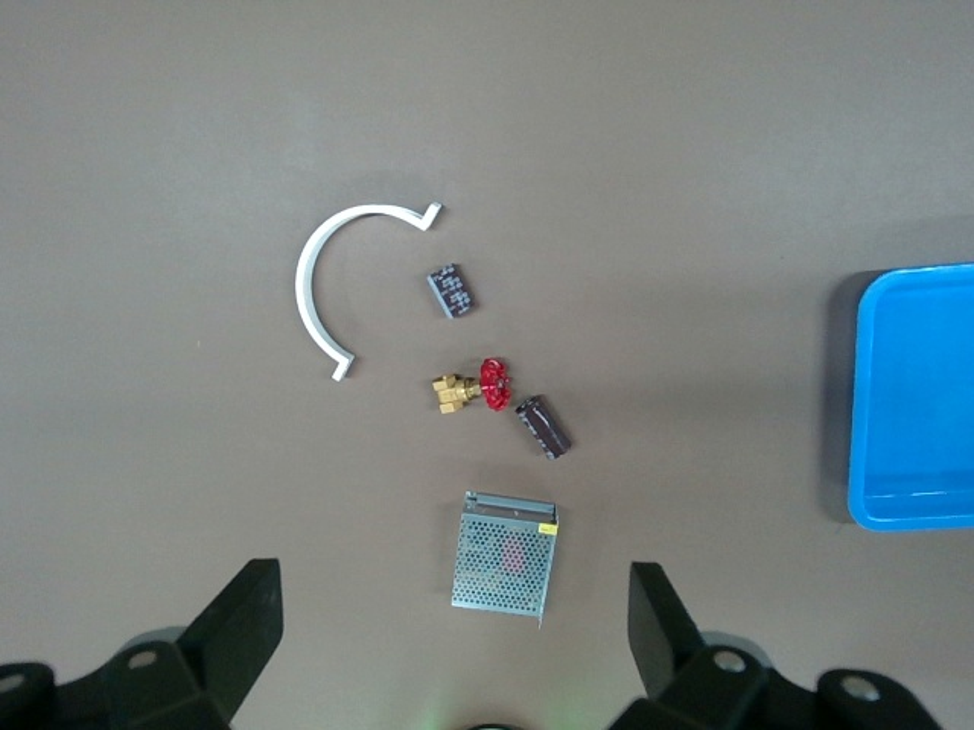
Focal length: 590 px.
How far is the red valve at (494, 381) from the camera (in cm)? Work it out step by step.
Real span ~ 5.0 cm
Endpoints: (492, 359), (497, 410)
Span in pixels = sqrt((497 - 492)**2 + (410 - 359)**2) = 51 px
Depth = focal length * real span / span in pixels = 590 * 5.0 / 51 = 57.8 cm
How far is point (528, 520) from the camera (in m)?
0.60
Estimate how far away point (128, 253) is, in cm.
59.1
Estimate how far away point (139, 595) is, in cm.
67.8
